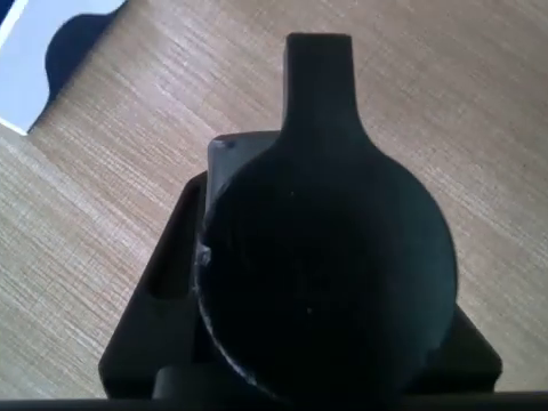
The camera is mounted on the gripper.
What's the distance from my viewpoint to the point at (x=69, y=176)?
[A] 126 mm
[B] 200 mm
B
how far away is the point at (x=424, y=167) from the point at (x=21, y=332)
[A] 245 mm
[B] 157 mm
A
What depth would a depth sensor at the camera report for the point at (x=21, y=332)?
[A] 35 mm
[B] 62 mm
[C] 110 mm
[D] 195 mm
D
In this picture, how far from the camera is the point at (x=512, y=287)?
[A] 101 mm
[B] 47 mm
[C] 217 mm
C
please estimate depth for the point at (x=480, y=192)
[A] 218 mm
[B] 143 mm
A
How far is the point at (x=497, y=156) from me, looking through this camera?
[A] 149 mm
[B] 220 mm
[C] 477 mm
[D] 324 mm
B
